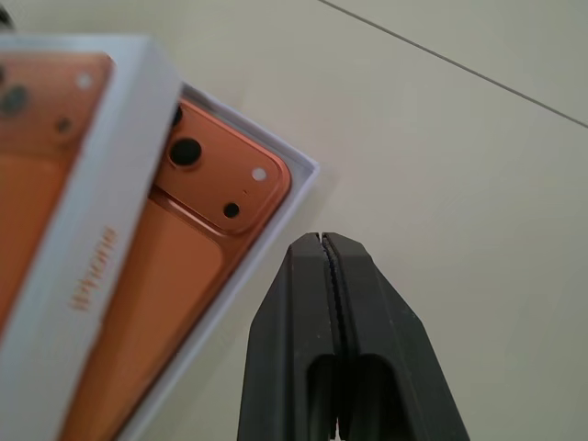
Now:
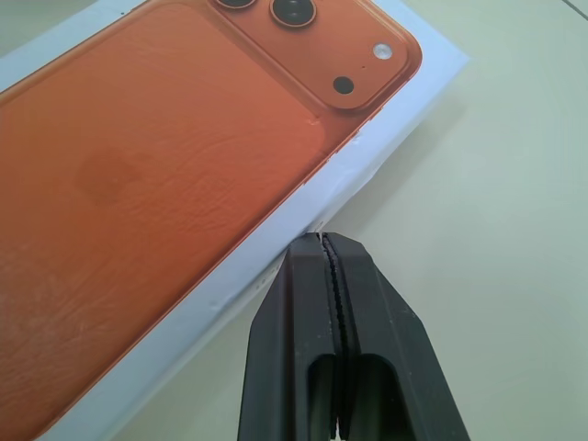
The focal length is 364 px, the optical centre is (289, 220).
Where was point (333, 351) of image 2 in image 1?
on the gripper
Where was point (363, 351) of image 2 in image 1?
on the gripper
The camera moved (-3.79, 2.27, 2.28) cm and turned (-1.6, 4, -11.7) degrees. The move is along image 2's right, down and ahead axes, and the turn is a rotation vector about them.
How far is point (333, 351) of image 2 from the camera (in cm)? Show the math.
Same point in image 1: it moves with the camera, so can't triangulate
Estimated depth ≈ 5.7 cm
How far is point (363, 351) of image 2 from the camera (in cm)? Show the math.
Same point in image 1: it moves with the camera, so can't triangulate
Estimated depth ≈ 5.7 cm
